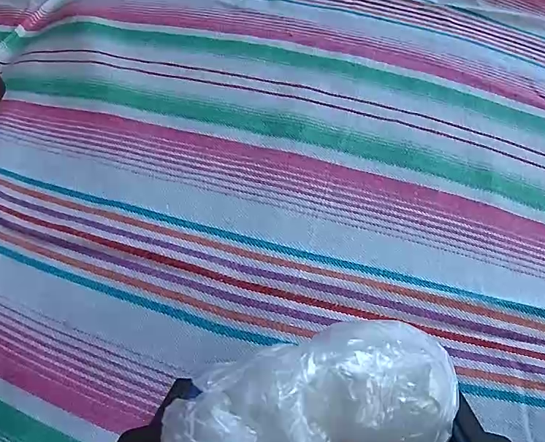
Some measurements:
lens-to-pixel (465,76) distance = 19 centimeters
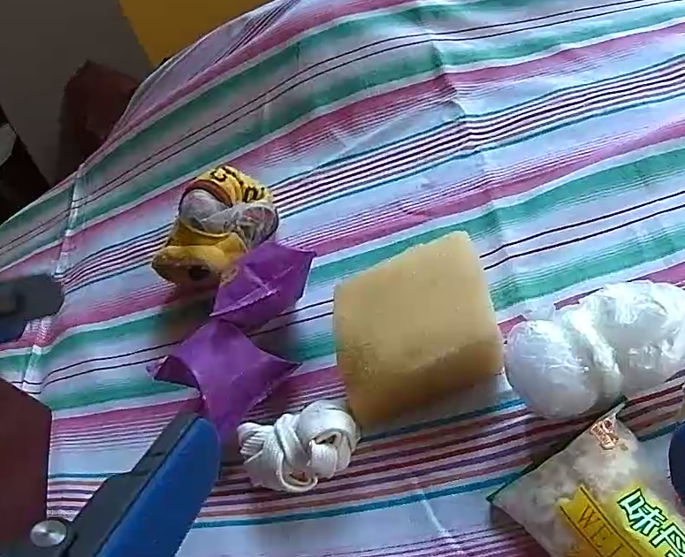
lens-to-pixel (660,324) distance = 17 centimeters
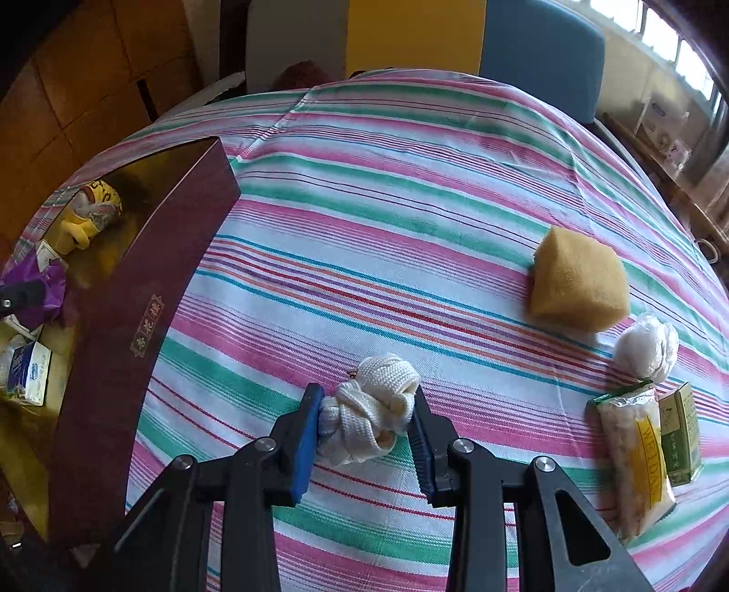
lens-to-pixel (460,259) distance = 17 centimeters
